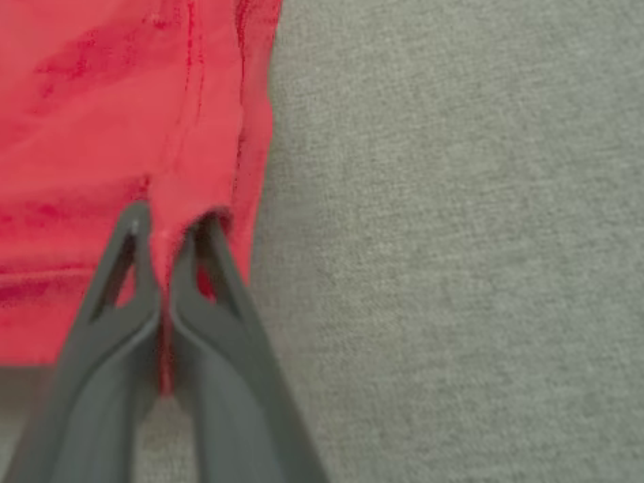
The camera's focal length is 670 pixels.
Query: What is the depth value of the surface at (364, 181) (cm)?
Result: 19.9
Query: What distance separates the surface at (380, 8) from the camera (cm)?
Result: 24.6
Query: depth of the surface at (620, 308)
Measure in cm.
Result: 16.9
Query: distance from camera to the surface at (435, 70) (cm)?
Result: 22.2
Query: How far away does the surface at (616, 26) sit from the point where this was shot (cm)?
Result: 22.1
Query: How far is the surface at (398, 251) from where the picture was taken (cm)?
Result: 18.5
